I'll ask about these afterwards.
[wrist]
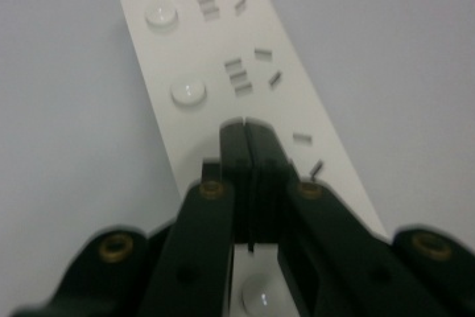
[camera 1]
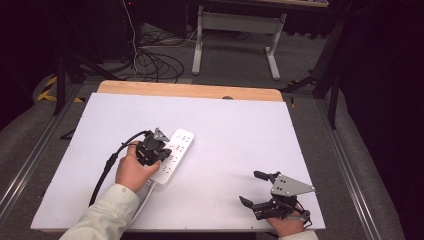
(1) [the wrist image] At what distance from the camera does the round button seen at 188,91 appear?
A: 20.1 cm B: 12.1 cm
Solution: B: 12.1 cm
